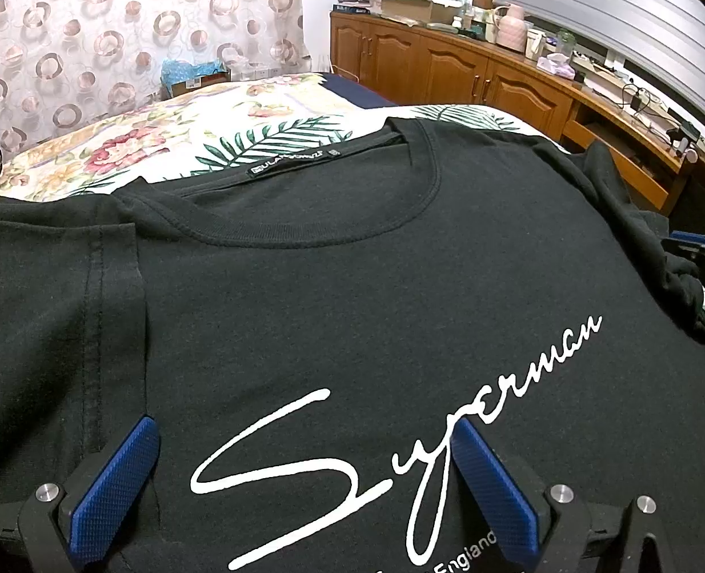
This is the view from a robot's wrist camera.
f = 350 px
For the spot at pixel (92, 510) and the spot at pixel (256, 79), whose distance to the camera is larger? the spot at pixel (256, 79)
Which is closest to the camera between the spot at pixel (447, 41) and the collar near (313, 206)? the collar near (313, 206)
